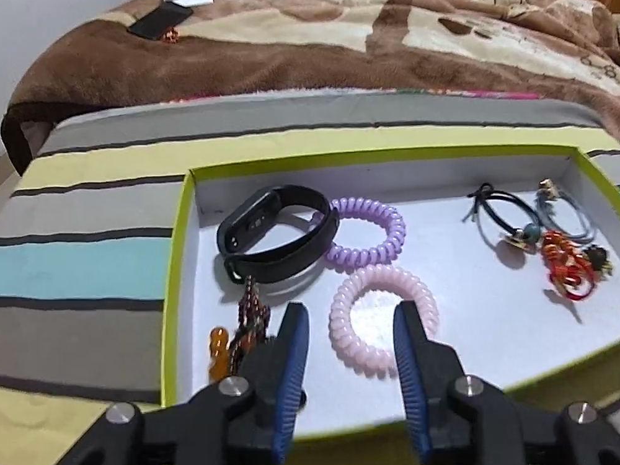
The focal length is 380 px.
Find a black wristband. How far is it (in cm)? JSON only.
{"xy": [255, 216], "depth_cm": 20.2}
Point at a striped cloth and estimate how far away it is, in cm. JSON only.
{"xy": [56, 333], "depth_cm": 15.0}
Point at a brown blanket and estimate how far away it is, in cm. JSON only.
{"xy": [290, 20], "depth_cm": 69.2}
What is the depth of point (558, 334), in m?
0.17
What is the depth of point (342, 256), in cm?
19.6
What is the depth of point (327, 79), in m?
0.48
